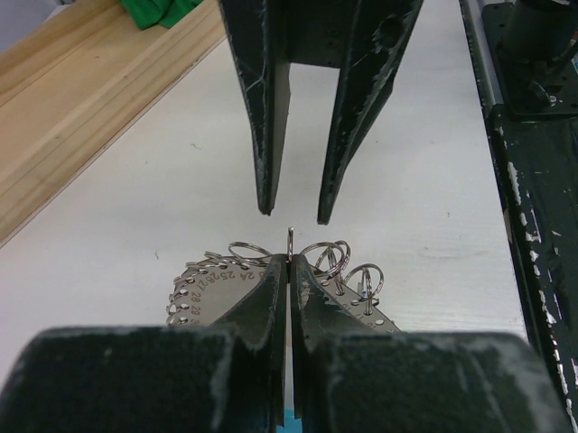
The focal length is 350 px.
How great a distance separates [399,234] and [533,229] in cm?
10.6

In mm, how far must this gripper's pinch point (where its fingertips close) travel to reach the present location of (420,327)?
159

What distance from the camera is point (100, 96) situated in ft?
1.270

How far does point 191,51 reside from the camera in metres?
0.465

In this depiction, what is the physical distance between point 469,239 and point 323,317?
250 mm

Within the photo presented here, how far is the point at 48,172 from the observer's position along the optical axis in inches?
14.62

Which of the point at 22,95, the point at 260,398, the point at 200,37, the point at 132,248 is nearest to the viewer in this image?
the point at 260,398

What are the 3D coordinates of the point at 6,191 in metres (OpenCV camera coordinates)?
(-0.286, -0.024, 0.346)

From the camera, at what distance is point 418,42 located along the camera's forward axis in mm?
435

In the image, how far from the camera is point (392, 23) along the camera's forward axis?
107 mm

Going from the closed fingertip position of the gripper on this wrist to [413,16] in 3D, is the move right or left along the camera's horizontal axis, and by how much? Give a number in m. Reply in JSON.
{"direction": "right", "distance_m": 0.038}

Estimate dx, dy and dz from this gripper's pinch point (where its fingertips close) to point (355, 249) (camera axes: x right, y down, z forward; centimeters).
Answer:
(5.4, 0.9, 15.2)

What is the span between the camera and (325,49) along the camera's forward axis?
15.9cm

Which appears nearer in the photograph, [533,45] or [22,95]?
[533,45]

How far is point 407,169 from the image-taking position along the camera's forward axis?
1.105ft

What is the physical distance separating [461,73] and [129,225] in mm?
396

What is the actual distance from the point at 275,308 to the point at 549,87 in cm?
39.7

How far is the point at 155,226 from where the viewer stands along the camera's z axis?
0.346 metres

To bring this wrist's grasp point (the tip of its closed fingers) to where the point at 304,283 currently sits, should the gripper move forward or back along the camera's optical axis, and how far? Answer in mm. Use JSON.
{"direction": "back", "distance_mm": 43}

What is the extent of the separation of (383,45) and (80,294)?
12.98 inches

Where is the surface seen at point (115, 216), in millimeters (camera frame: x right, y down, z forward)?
(-185, 0, 361)

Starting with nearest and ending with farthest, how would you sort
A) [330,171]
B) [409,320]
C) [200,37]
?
[330,171] → [409,320] → [200,37]

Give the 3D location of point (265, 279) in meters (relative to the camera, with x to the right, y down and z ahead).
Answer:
(-0.009, 0.020, 0.111)

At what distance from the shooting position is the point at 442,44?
42.6 centimetres

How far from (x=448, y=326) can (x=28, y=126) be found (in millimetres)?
543

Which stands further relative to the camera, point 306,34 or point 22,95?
point 22,95
